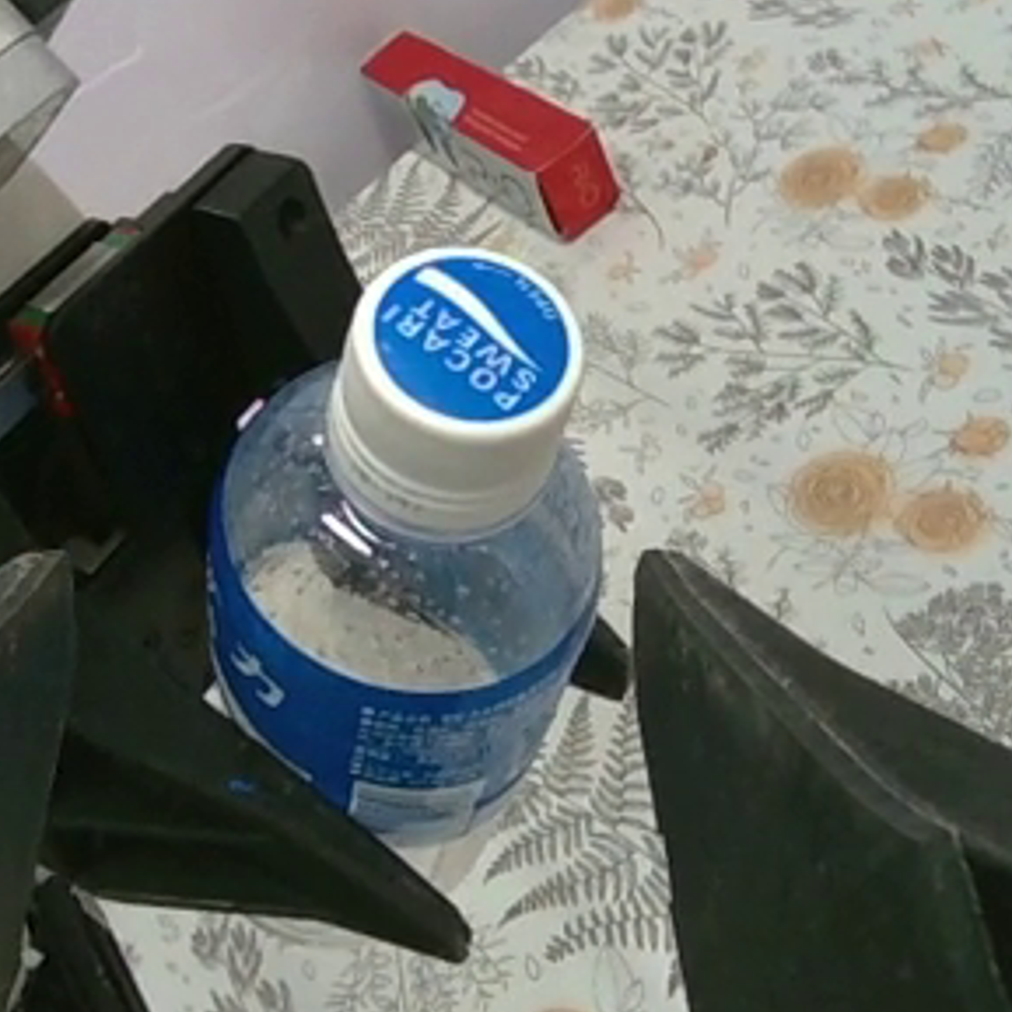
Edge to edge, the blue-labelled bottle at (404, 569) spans 5.9 cm.
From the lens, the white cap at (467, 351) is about 16.8 cm away.
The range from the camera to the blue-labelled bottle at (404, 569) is 19.1 cm.
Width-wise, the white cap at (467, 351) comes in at 2.8 cm.
